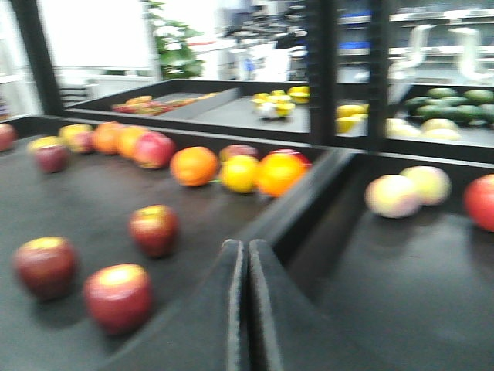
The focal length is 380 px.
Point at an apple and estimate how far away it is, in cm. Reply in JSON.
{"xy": [45, 262], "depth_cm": 49.6}
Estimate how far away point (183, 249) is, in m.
0.632
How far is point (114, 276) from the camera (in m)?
0.452
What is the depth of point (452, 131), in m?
0.904
